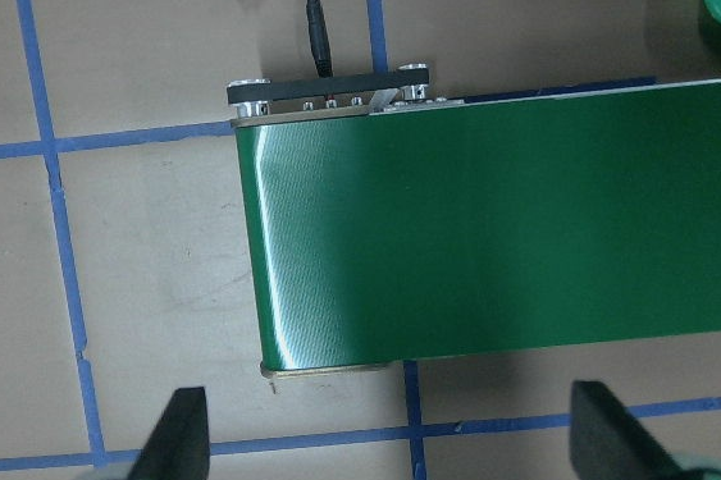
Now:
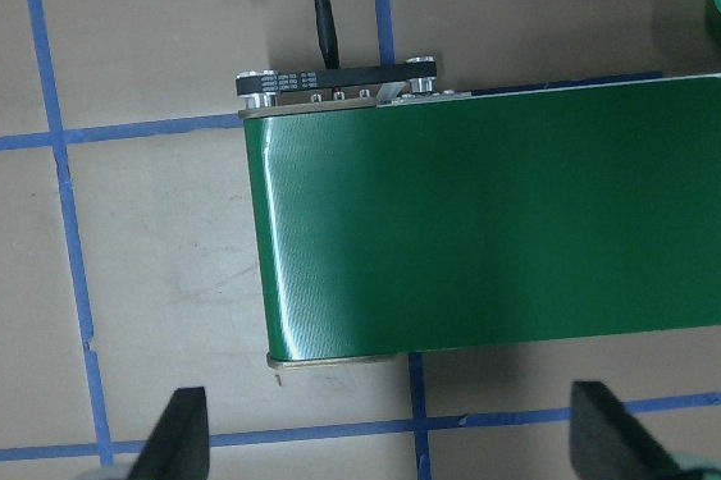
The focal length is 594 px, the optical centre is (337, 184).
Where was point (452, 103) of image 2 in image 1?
[445, 110]
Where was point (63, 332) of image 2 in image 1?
[56, 341]
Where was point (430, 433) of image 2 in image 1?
[426, 440]
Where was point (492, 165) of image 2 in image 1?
[485, 173]
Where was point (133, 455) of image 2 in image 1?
[130, 461]
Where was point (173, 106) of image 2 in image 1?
[165, 114]
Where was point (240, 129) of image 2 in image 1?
[232, 137]
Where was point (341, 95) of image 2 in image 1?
[333, 103]
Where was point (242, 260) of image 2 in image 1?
[236, 268]
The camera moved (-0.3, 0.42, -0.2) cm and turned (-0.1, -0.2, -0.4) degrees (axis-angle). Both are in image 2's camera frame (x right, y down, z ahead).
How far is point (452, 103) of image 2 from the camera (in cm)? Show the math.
Match in image 1: (445, 110)
Lens distortion: small
Corrected for the turn = (445, 110) rotated by (0.1, 0.2, 0.4) degrees = (448, 110)
Disparity in y = 110 - 103 = 7 px, too small to triangulate
Depth by eye ≈ 34.2 cm
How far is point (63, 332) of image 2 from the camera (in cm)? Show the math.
Match in image 1: (56, 341)
Lens distortion: small
Corrected for the turn = (56, 341) rotated by (0.1, 0.2, 0.4) degrees = (58, 338)
Disparity in y = 338 - 332 = 6 px, too small to triangulate
Depth by eye ≈ 44.2 cm
